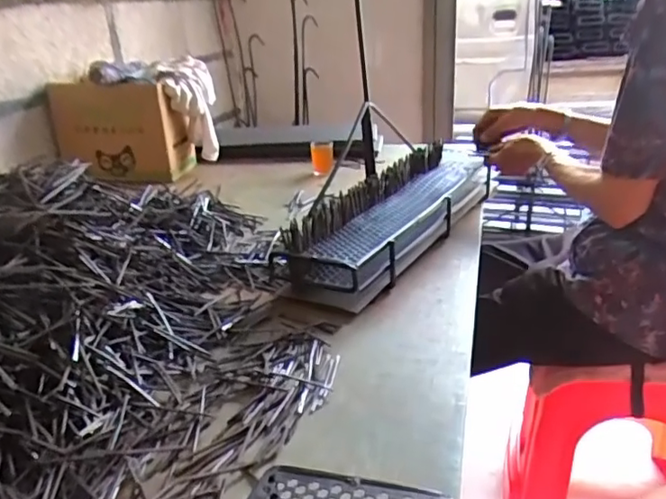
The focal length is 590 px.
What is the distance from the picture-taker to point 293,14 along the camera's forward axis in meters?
2.17

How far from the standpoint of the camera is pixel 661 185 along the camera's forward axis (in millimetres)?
786

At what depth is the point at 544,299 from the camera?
92.8cm

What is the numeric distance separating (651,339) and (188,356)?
2.184ft

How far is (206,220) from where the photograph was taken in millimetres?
1111

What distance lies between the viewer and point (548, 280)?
942mm

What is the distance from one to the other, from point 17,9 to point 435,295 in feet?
4.04

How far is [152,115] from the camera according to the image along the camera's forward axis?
148.4cm

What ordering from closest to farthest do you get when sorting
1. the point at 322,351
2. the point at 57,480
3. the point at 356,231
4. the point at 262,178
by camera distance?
the point at 57,480 → the point at 322,351 → the point at 356,231 → the point at 262,178

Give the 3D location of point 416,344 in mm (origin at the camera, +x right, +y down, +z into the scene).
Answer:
(107, 121, 741)

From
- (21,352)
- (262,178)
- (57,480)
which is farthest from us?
(262,178)

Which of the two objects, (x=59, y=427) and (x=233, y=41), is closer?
(x=59, y=427)

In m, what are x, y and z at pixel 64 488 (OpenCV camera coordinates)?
(-0.246, 0.219, 0.545)

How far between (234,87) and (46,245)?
1.94 metres

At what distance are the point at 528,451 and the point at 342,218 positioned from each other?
0.54 m

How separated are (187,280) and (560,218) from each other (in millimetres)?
2088

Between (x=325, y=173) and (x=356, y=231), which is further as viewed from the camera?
(x=325, y=173)

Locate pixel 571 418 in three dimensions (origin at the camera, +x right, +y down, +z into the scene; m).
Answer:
(0.393, 0.278, 0.951)

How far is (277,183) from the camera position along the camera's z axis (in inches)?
58.72

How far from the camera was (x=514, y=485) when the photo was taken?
3.598 ft

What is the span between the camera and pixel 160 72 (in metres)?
1.44

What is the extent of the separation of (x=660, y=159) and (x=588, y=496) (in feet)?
2.82

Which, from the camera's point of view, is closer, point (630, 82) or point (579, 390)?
point (630, 82)
